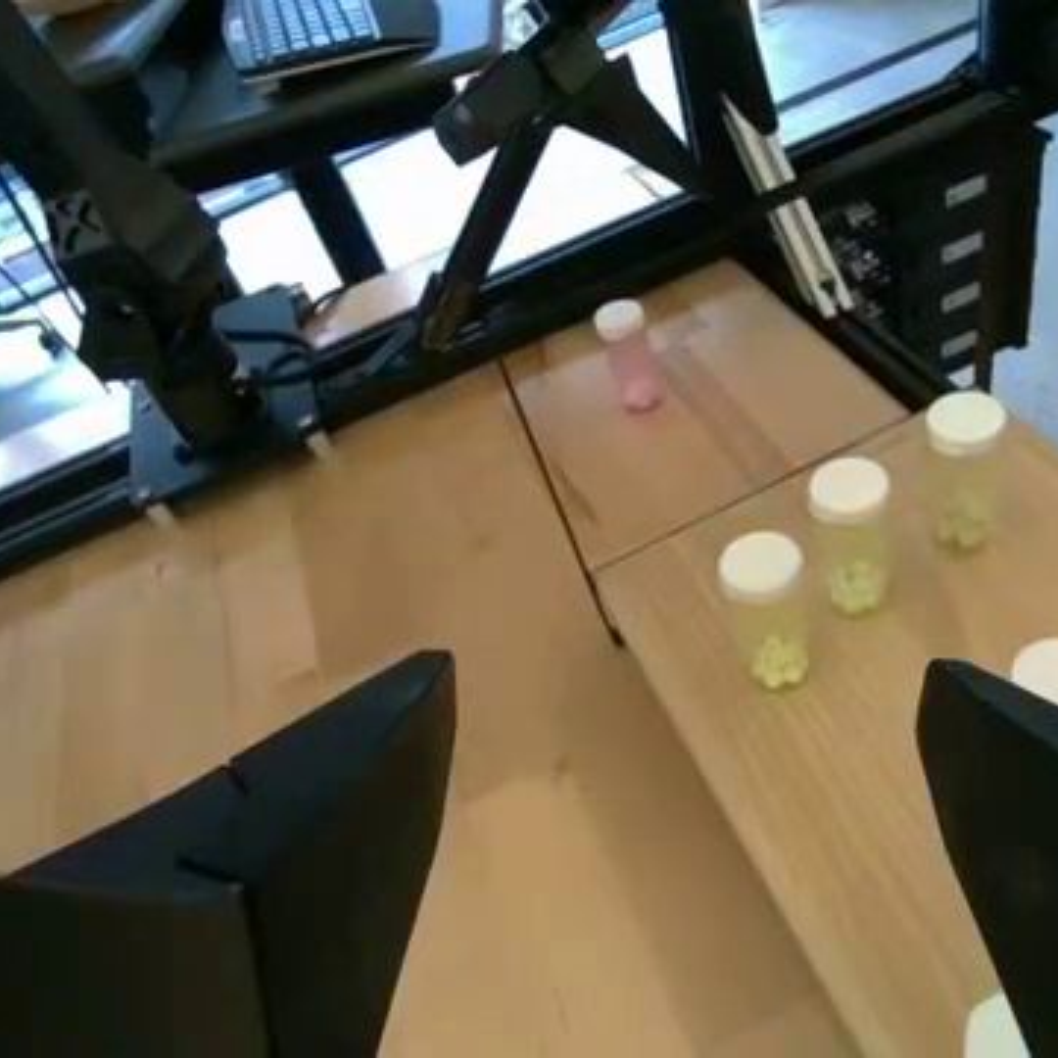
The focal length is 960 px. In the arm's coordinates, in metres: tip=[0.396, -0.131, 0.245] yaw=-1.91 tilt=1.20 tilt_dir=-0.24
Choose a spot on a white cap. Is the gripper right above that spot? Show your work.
White cap: pixel (762, 559)
Where the gripper would land: below the picture
Gap right in the picture ≈ 0.009 m
Gap up in the picture ≈ 0.161 m
Picture right, in the arm's axes = (cos(yaw), sin(yaw)) = (cos(-1.91), sin(-1.91)) = (-0.333, -0.943)
Picture up, in the arm's axes = (-sin(yaw), cos(yaw)) = (0.943, -0.333)
Move = gap right × picture right + gap up × picture up = 0.009 × (-0.333, -0.943) + 0.161 × (0.943, -0.333) = (0.149, -0.062) m
Target = tip + move = (0.396, -0.131) + (0.149, -0.062) = (0.545, -0.193) m
Distance to move = √(0.149² + (-0.062)²) = 0.161 m
Lined up (within 0.02 m)? 0.161 ≥ 0.02, so no
